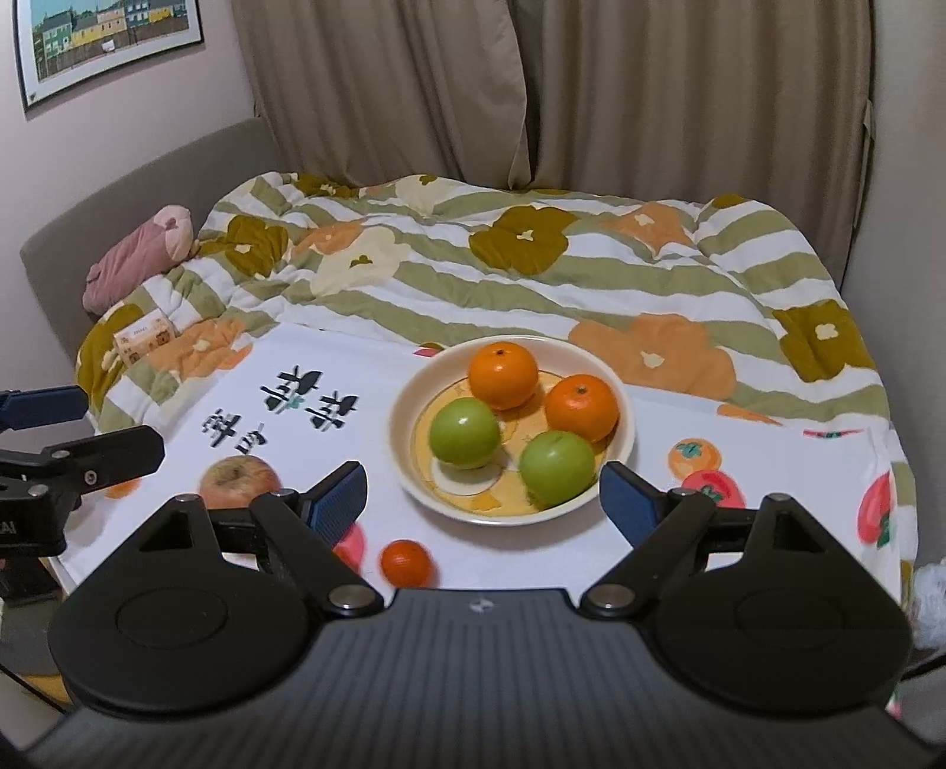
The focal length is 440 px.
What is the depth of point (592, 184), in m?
1.236
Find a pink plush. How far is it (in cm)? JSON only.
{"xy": [159, 244], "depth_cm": 91.6}
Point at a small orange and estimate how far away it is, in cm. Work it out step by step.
Location: (579, 404)
Opposite edges: (547, 393), (618, 418)
Apparent size = √((618 − 547)² + (418 − 393)²) = 75 px
True size ≈ 5.8 cm
Depth = focal length × true size ÷ apparent size = 440 × 5.8 ÷ 75 = 34.0 cm
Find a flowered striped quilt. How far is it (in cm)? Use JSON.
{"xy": [714, 300], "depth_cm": 71.0}
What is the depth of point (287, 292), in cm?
97.9
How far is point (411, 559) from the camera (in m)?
0.256
